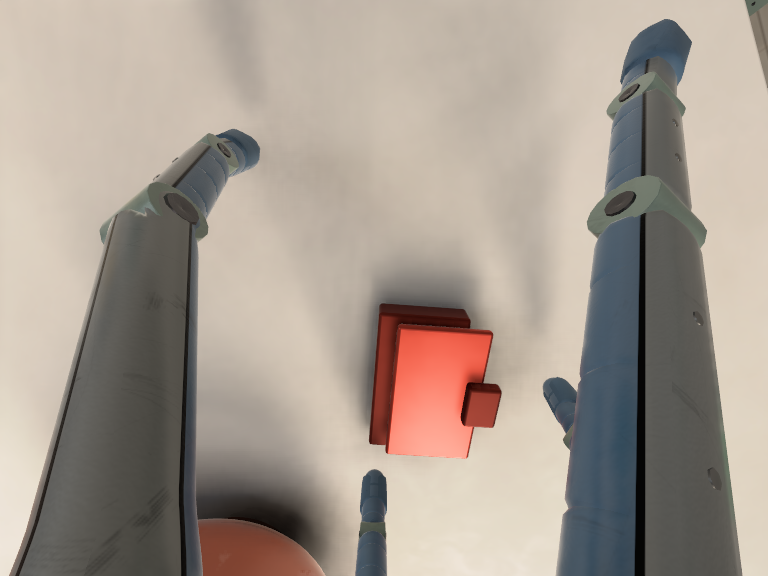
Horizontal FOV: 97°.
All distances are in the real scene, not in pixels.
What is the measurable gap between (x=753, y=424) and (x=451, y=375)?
0.216 metres

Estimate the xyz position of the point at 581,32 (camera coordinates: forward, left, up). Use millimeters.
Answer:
(151, -88, 113)

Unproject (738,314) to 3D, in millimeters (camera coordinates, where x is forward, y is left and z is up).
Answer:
(197, -206, -15)

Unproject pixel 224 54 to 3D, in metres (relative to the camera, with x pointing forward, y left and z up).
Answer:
(0.154, 0.072, 0.106)

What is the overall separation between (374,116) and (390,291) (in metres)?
0.090

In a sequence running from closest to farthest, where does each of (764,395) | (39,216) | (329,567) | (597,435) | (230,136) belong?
(597,435) < (230,136) < (39,216) < (764,395) < (329,567)

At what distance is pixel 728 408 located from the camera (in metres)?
0.220

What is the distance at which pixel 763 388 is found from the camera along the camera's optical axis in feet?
0.704

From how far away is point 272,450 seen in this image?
232mm

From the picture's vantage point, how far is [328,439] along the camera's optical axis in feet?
0.751

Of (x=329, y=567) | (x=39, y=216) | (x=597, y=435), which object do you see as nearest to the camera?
(x=597, y=435)

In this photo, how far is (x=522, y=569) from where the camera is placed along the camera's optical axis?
274 mm

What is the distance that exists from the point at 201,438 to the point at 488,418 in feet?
0.616

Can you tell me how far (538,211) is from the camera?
17.7cm

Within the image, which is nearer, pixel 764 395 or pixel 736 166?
pixel 736 166

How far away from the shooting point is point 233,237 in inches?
7.17

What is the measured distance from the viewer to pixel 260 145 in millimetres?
167

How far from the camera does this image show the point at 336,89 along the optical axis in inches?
6.24

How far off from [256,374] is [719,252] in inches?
10.76

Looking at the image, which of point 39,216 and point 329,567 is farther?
point 329,567

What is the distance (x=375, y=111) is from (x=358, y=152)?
20mm

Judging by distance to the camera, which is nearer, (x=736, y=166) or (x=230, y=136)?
(x=230, y=136)

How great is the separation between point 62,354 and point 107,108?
148 millimetres
